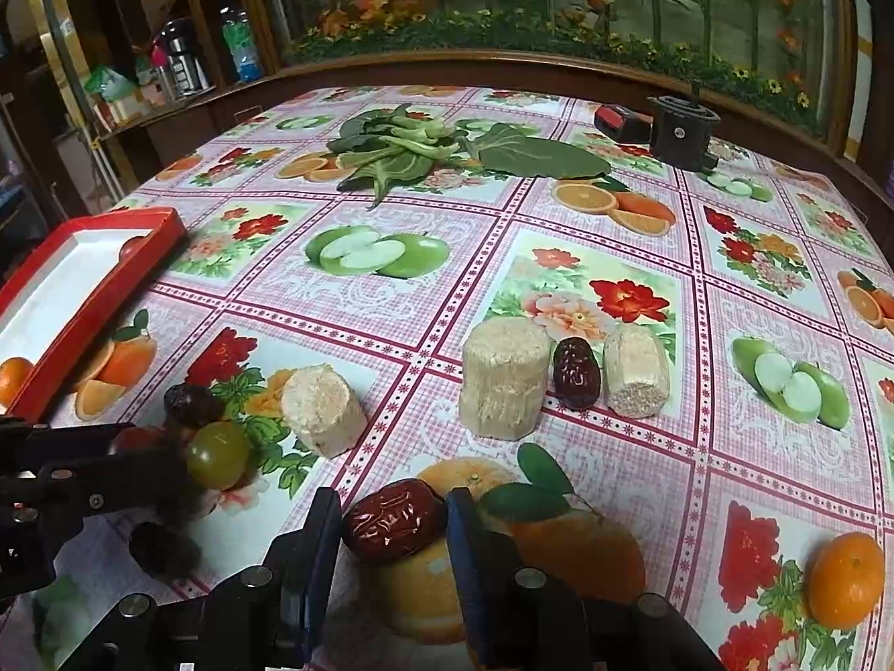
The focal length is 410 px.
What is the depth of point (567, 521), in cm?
12.0
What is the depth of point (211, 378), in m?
0.182
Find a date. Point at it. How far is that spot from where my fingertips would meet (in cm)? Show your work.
Where the fingertips would meet: pixel (391, 506), depth ≈ 12.9 cm
Date: pixel (395, 519), depth ≈ 11.1 cm
Forward = object depth − fingertip depth = 11.1 − 12.9 = -1.8 cm
Right of the fingertips ≈ 0.1 cm
Down from the fingertips ≈ -0.2 cm
Distance = √(forward² + right² + down²) = √((-1.8)² + 0.1² + (-0.2)²) = 1.8 cm
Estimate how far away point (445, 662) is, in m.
0.101
